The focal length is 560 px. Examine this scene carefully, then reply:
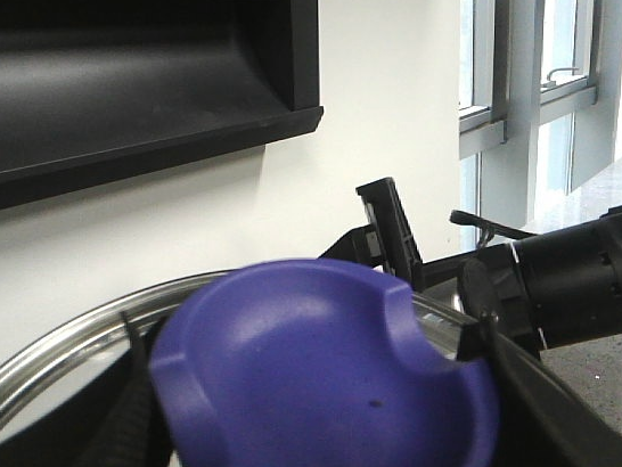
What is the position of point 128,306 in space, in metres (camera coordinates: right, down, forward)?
(-0.062, 0.025, 0.196)

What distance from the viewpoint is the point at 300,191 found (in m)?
0.596

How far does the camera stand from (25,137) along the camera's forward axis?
341 millimetres

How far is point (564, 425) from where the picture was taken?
0.267 ft

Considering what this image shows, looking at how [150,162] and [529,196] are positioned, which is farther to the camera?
[529,196]

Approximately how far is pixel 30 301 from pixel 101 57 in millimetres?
181

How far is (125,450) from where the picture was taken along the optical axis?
0.283 ft

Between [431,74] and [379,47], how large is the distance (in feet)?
0.404

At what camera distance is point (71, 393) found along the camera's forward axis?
82 millimetres

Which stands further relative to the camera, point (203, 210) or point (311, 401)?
point (203, 210)

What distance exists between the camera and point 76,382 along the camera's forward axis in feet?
0.280

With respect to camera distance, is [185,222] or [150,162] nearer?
[150,162]

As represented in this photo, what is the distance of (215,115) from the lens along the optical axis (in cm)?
43.9

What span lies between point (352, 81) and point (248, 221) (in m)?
0.206

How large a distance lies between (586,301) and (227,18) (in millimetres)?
358

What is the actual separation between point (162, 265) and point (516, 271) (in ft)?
1.017

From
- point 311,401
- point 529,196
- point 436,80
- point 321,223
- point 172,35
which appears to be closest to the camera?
point 311,401

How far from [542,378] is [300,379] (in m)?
0.039

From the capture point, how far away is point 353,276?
0.108 m

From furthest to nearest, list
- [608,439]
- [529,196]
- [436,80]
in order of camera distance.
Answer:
[529,196] > [436,80] > [608,439]

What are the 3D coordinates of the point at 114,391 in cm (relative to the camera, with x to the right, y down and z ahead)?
(-3.0, 2.4, 8.9)

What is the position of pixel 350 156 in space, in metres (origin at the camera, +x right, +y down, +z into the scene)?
(0.046, -0.089, 0.646)

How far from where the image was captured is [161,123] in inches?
16.00
